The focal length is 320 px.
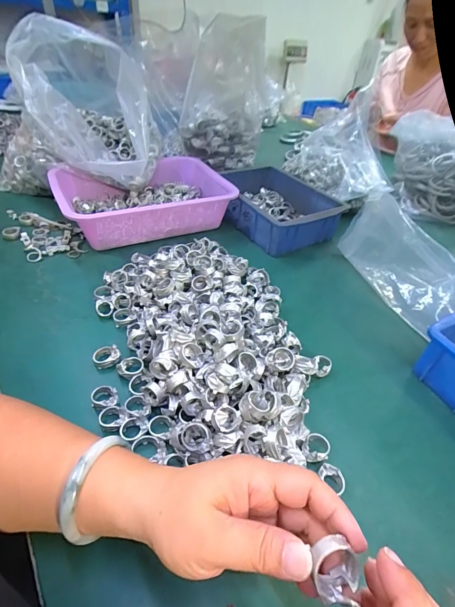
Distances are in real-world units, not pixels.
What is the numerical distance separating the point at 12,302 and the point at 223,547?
15.97 inches

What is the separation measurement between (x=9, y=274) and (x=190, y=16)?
1.05 meters

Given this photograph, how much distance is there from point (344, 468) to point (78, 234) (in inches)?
21.11

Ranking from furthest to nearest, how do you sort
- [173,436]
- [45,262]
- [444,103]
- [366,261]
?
[444,103] > [366,261] > [45,262] > [173,436]

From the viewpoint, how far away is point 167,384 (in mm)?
327

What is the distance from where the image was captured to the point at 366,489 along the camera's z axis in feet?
0.98

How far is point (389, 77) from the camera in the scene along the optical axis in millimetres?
1200

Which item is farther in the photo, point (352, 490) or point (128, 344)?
point (128, 344)

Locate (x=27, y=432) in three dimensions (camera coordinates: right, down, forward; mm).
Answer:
(-149, 96, 240)

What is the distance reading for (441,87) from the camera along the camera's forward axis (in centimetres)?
104.2

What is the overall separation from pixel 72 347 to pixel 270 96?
3.821 feet

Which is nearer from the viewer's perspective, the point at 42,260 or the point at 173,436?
the point at 173,436

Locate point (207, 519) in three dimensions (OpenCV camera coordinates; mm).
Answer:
(-11, 116, 174)

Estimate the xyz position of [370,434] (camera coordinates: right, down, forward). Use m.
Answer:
(0.152, 0.139, 0.341)

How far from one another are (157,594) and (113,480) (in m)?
0.10

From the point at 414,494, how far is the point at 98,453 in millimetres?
285

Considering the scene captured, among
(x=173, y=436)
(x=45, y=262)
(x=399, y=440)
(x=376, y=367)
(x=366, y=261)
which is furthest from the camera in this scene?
(x=366, y=261)

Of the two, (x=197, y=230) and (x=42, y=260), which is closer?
(x=42, y=260)

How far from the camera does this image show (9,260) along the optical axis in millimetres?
505

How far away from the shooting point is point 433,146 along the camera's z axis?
75.5cm

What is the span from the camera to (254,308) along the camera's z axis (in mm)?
441

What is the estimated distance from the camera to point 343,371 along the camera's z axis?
0.41 meters

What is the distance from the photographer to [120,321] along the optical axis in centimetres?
41.8
